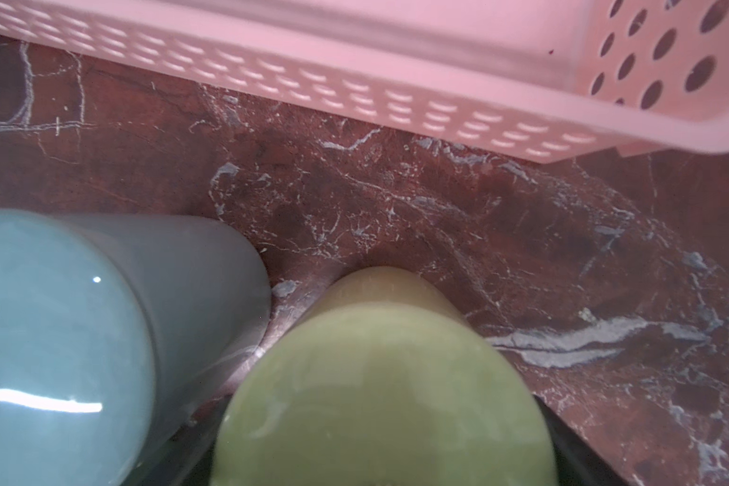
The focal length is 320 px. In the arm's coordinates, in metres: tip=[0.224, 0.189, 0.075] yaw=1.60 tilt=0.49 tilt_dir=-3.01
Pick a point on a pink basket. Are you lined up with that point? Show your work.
Pink basket: pixel (491, 51)
Where the gripper would land: (386, 340)
Gap right in the image ≈ 0.049 m
Gap up in the image ≈ 0.132 m
Image right, in the arm's axes = (cos(yaw), sin(yaw)) = (cos(1.60), sin(1.60)) = (-0.029, 1.000)
Image up, in the arm's axes = (-sin(yaw), cos(yaw)) = (-1.000, -0.029)
Move = gap right × image right + gap up × image up = 0.049 × (-0.029, 1.000) + 0.132 × (-1.000, -0.029) = (-0.133, 0.045) m
Target = tip + move = (0.224, 0.189) + (-0.133, 0.045) = (0.091, 0.234) m
Distance to move = √((-0.133)² + 0.045²) = 0.140 m
Lined up (within 0.02 m)? 0.140 ≥ 0.02, so no
